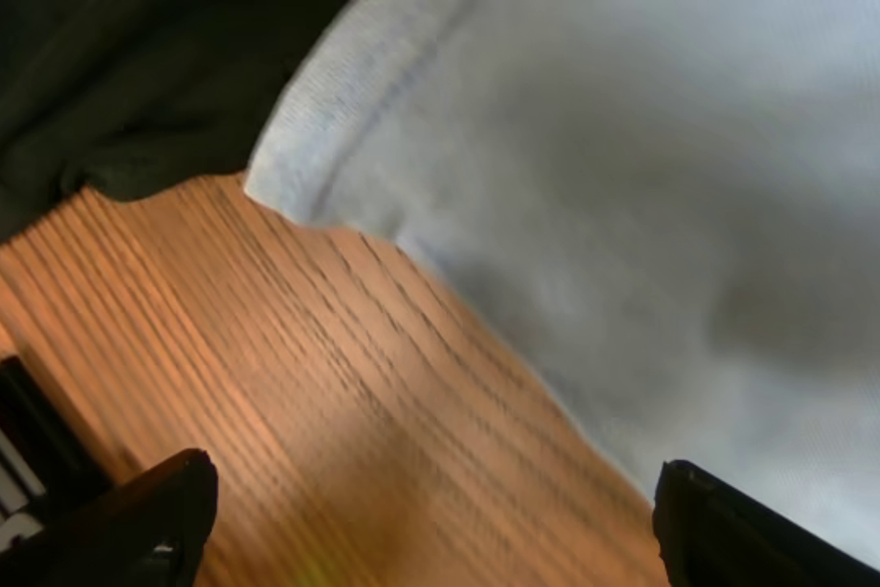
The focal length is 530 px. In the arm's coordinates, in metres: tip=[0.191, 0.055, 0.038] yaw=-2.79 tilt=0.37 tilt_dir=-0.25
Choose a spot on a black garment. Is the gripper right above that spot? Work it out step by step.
Black garment: pixel (108, 95)
Where the gripper would land: (495, 374)
Gap right in the picture ≈ -0.096 m
Gap up in the picture ≈ 0.072 m
Picture right, in the arm's axes = (cos(yaw), sin(yaw)) = (cos(-2.79), sin(-2.79)) = (-0.939, -0.344)
Picture up, in the arm's axes = (-sin(yaw), cos(yaw)) = (0.344, -0.939)
Move = gap right × picture right + gap up × picture up = -0.096 × (-0.939, -0.344) + 0.072 × (0.344, -0.939) = (0.115, -0.035) m
Target = tip + move = (0.191, 0.055) + (0.115, -0.035) = (0.306, 0.020) m
Length of the move = √(0.115² + (-0.035)²) = 0.120 m
Lined up (within 0.02 m)? 0.120 ≥ 0.02, so no
